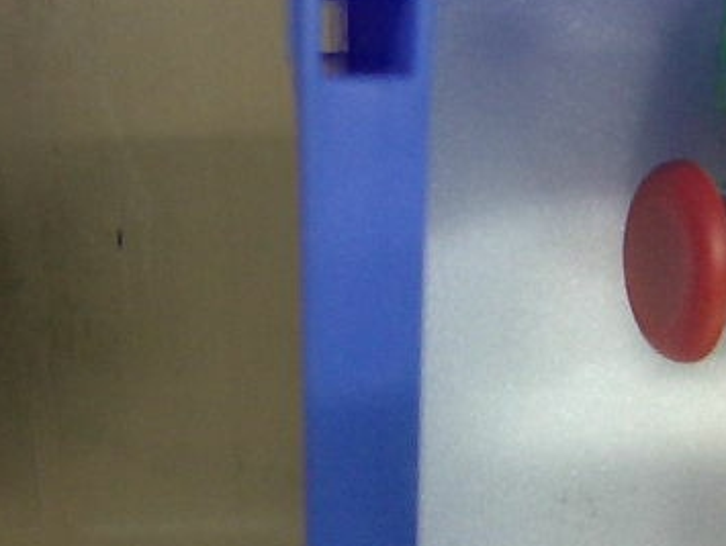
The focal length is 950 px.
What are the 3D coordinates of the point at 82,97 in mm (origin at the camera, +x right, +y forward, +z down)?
(-93, 310, -58)

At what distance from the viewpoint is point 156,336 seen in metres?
0.331

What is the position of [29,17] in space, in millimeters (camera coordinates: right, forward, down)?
(-108, 303, -83)

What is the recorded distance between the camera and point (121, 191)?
1.044 feet

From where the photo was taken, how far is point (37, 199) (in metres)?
0.317

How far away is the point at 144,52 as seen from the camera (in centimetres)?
30.8

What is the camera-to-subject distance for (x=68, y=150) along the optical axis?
0.314m

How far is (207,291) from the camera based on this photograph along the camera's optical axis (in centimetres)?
32.9

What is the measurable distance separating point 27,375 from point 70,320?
2.6 cm

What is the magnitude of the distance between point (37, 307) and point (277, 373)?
8.7 cm

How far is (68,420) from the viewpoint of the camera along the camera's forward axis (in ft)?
1.103

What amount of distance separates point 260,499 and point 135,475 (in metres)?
0.047

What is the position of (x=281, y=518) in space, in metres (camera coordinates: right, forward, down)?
(-0.031, 0.351, 0.092)

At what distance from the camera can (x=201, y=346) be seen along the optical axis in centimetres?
33.3

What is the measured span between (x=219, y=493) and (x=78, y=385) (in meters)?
0.065

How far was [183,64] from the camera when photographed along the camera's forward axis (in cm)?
31.0

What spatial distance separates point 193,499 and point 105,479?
3.3 centimetres

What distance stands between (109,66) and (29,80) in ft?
0.088
